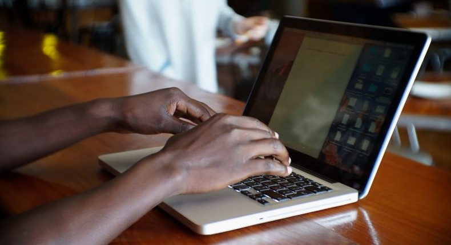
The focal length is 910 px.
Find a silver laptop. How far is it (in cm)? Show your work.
Position in the image: (311, 121)
Endpoints: (192, 228), (414, 32)
Size in pixels = √((414 - 192)² + (228 - 32)²) = 296 px
True size ≈ 38.4 cm
Depth = focal length · true size / size in pixels = 910 · 38.4 / 296 = 118.1 cm
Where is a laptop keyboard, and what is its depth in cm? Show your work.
Position in the image: (279, 187)
Endpoints: (229, 186), (330, 188)
Size in pixels = √((330 - 229)² + (188 - 186)²) = 101 px
True size ≈ 12.8 cm
Depth = focal length · true size / size in pixels = 910 · 12.8 / 101 = 115.3 cm
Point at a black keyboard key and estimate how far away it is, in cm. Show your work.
Position in the image: (274, 195)
Endpoints: (261, 191), (288, 199)
Size in pixels = √((288 - 261)² + (199 - 191)²) = 28 px
True size ≈ 3.4 cm
Depth = focal length · true size / size in pixels = 910 · 3.4 / 28 = 110.5 cm
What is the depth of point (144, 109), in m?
1.254
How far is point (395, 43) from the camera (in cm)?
115.2
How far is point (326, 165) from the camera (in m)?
1.182
